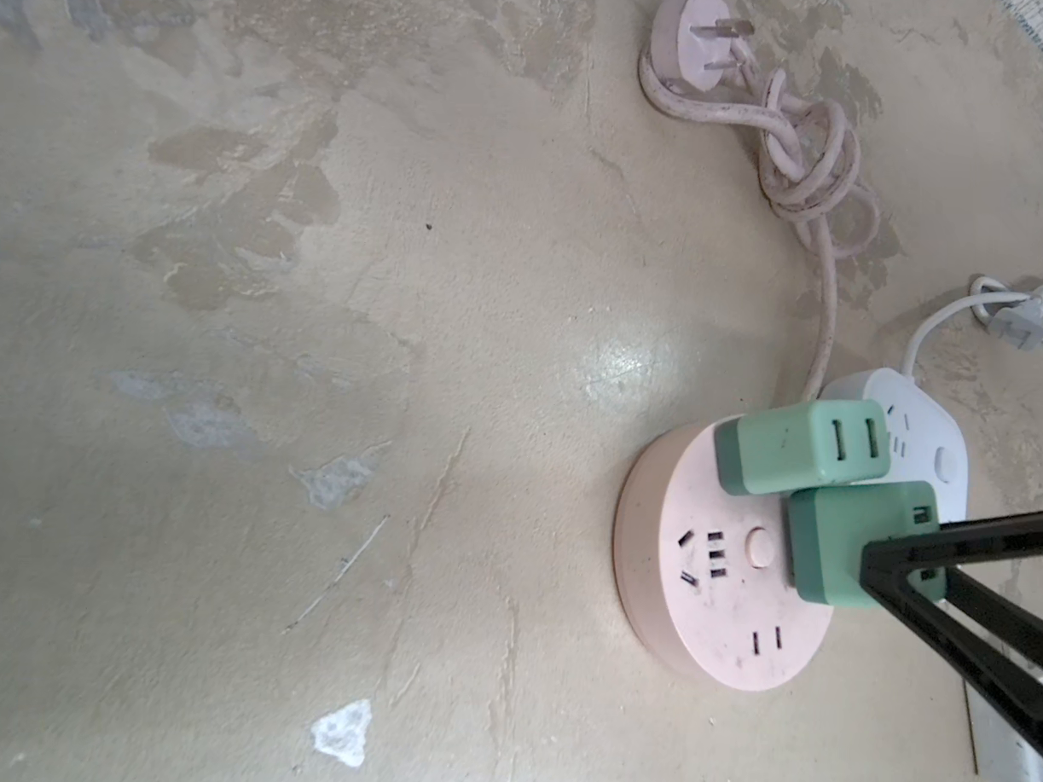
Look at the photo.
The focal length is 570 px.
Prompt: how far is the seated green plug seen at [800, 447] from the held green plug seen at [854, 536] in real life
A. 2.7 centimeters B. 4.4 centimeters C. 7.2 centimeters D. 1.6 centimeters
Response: B.

